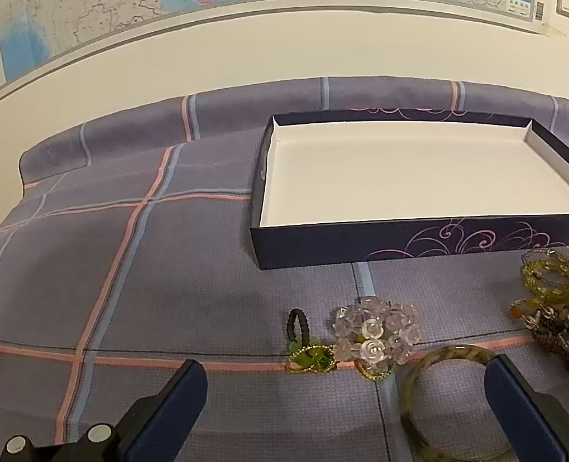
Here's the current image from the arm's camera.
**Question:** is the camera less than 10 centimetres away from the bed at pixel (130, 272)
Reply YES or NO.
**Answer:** NO.

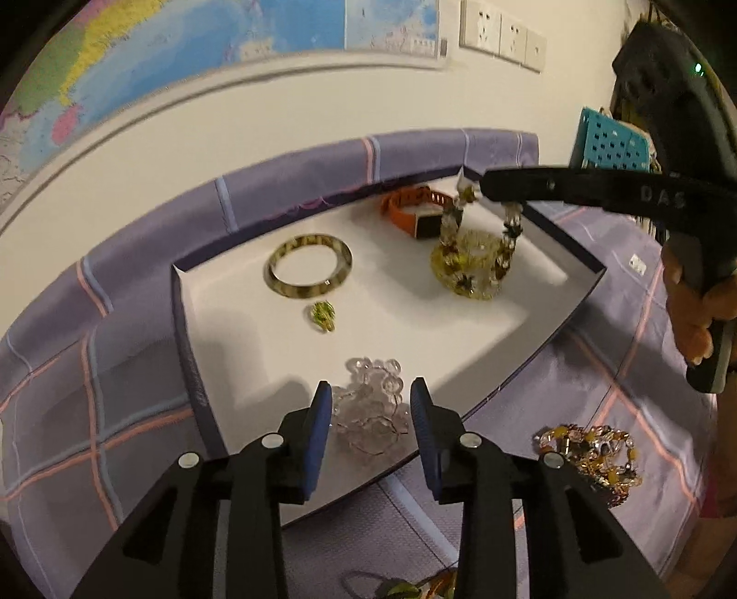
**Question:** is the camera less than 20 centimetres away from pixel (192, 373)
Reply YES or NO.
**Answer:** YES.

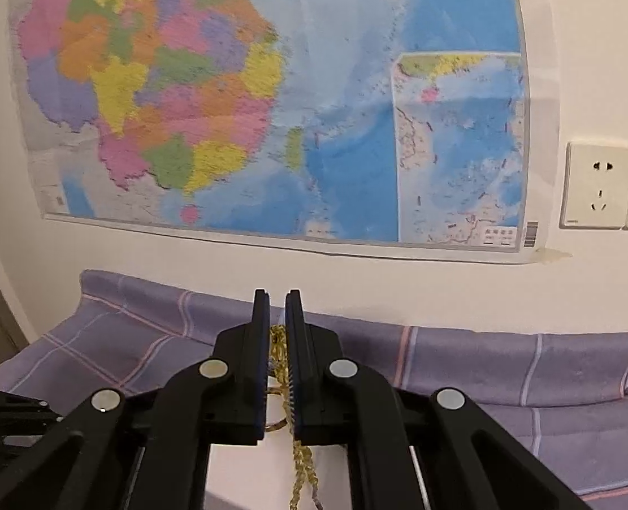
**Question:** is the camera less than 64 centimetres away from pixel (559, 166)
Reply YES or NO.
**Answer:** YES.

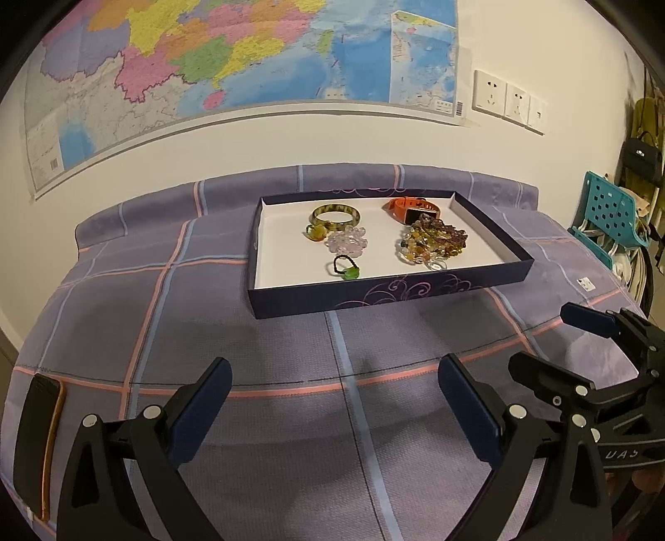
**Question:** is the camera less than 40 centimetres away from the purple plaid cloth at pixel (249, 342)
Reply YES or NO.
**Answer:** YES.

